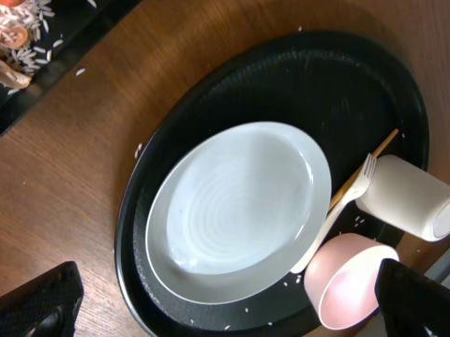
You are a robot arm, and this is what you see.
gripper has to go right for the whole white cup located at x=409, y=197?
Yes

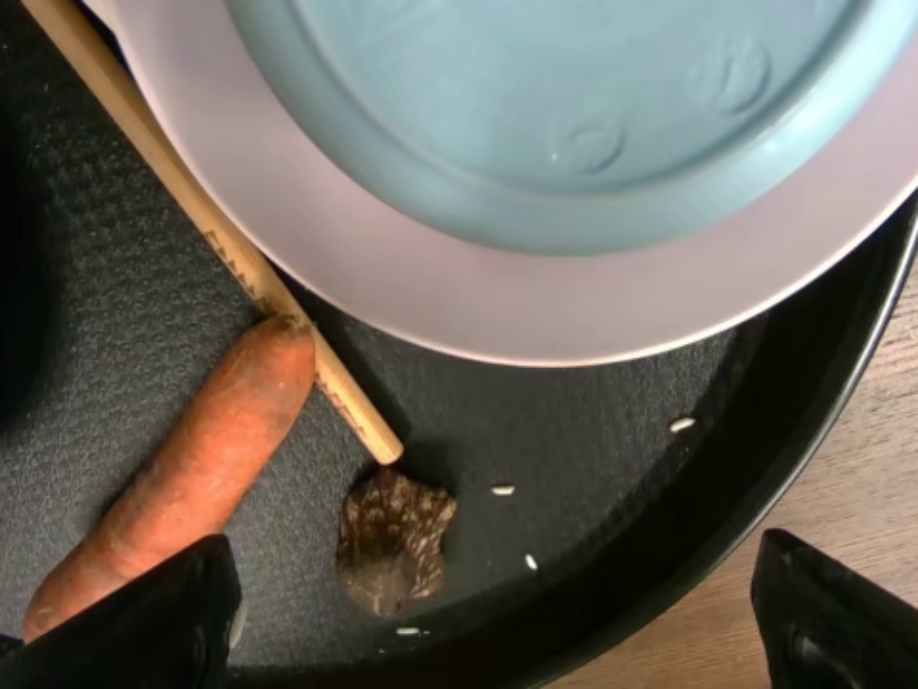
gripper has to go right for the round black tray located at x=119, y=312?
No

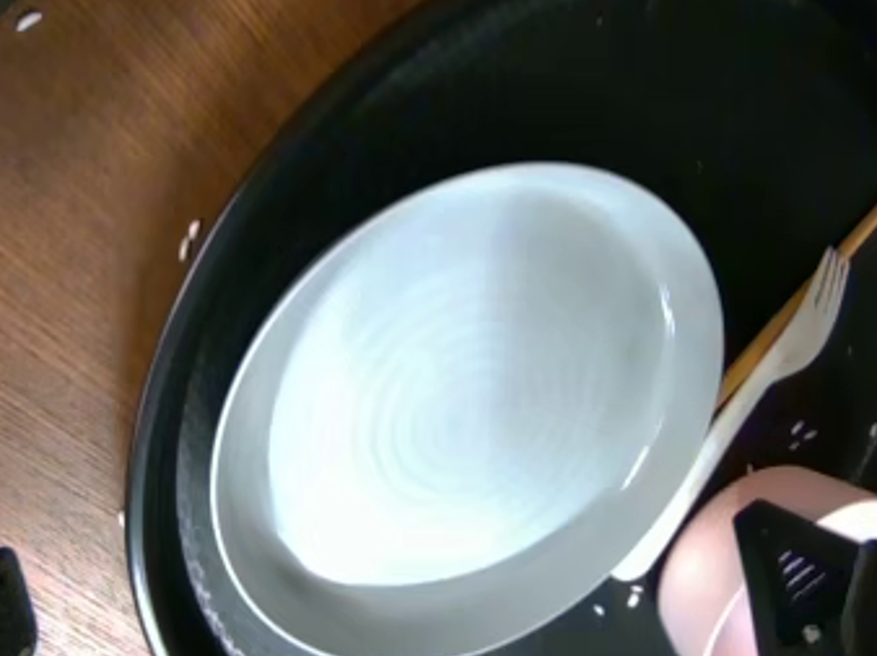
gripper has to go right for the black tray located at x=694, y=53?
Yes

